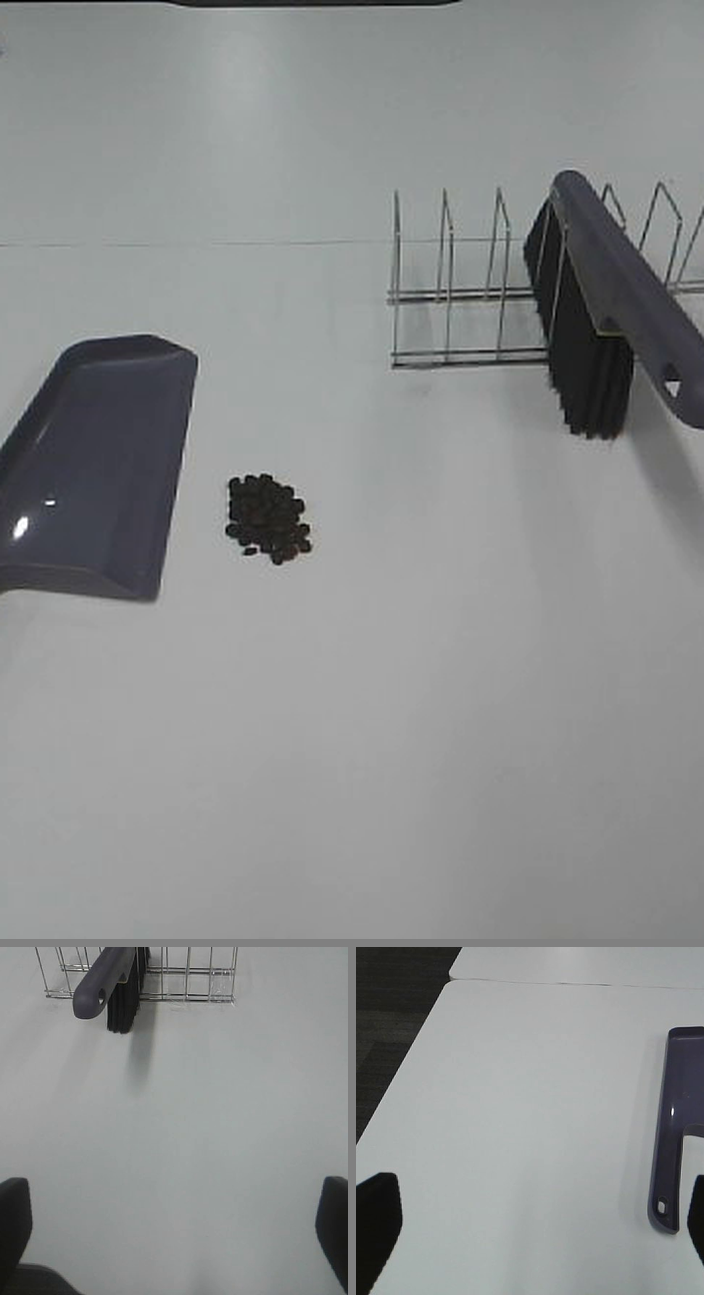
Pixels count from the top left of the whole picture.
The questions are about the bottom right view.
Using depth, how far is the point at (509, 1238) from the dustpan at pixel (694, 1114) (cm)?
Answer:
27.3 centimeters.
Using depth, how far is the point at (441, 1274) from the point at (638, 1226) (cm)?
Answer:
19.6 centimeters.
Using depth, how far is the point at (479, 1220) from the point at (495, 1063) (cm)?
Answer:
23.8 centimeters.
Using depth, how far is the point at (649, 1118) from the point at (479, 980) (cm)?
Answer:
41.8 centimeters.
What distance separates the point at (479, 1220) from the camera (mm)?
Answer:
378 millimeters.
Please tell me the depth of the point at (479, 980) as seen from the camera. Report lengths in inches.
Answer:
26.3 inches.
